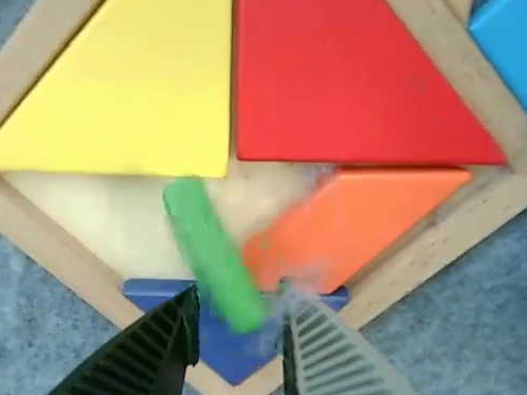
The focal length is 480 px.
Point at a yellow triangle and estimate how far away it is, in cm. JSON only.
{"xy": [132, 99], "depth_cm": 11.6}
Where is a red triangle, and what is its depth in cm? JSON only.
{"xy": [338, 83], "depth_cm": 11.3}
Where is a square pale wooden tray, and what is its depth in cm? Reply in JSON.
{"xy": [498, 194], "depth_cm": 12.4}
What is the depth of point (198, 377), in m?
0.156
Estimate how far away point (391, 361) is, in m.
0.156
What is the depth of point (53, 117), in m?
0.119
